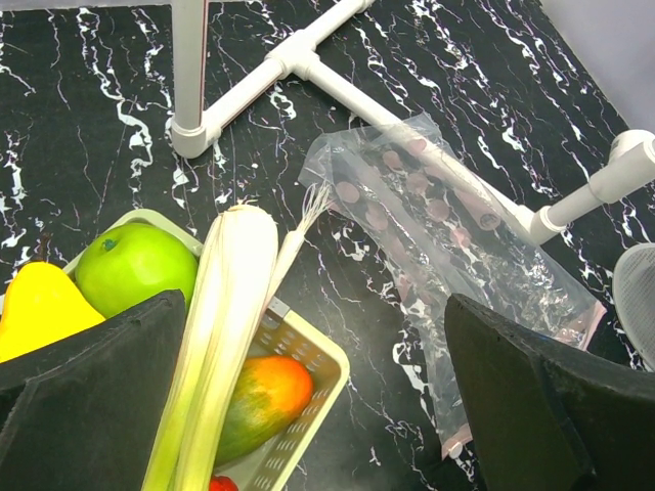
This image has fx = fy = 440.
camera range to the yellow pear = 253 millimetres
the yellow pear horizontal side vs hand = left
